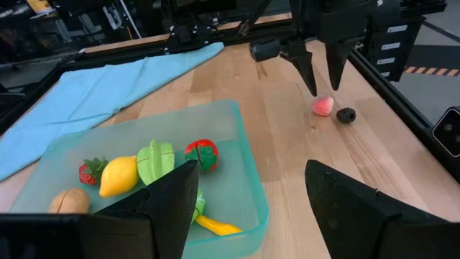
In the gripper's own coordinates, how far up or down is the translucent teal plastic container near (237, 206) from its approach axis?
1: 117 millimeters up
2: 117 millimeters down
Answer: 2: 117 millimeters down
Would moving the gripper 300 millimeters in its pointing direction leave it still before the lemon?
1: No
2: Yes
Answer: 1: No
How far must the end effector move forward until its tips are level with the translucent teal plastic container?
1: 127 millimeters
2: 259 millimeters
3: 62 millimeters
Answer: 1: 127 millimeters
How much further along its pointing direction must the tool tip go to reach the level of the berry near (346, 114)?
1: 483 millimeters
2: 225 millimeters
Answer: 2: 225 millimeters
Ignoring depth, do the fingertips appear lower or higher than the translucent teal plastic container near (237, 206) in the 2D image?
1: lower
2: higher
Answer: 2: higher
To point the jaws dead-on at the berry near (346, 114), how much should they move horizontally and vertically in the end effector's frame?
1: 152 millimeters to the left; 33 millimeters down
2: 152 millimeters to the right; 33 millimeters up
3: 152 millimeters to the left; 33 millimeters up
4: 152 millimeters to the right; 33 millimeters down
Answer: 4: 152 millimeters to the right; 33 millimeters down
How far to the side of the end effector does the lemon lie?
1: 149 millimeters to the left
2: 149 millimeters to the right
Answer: 1: 149 millimeters to the left
